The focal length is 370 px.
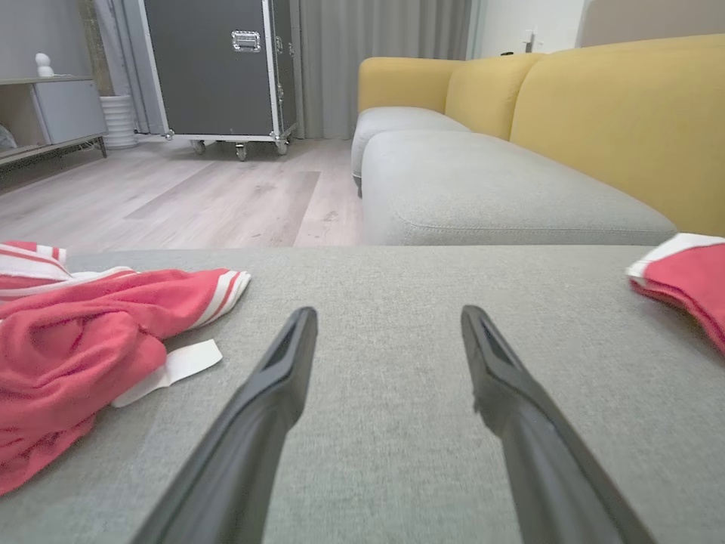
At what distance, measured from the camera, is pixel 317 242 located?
1387 millimetres

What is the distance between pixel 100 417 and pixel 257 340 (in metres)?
0.095

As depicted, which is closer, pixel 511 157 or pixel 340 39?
pixel 511 157

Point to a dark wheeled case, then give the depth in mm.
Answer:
(220, 69), 2345 mm

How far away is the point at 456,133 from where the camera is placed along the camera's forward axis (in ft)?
4.464

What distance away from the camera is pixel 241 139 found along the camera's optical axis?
99.77 inches

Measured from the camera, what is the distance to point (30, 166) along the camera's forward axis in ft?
7.770

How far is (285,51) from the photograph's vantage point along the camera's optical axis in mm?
2775

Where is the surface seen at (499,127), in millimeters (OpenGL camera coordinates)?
(618, 651, -1642)

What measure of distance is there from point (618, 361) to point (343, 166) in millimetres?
2486

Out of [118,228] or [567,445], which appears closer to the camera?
[567,445]

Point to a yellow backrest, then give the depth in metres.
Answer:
(696, 128), 0.663 metres

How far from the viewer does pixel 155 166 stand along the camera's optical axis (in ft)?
7.969

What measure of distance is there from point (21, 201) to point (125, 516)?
7.362 feet

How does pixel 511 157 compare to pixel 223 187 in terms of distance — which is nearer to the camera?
pixel 511 157

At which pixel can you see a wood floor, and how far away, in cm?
(191, 196), 187.2 cm

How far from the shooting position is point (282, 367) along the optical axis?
0.261 feet

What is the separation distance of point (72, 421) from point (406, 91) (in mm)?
2847

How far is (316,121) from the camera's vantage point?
3.579 meters

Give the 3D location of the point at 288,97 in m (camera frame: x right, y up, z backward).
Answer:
(-0.548, 1.309, -2.856)
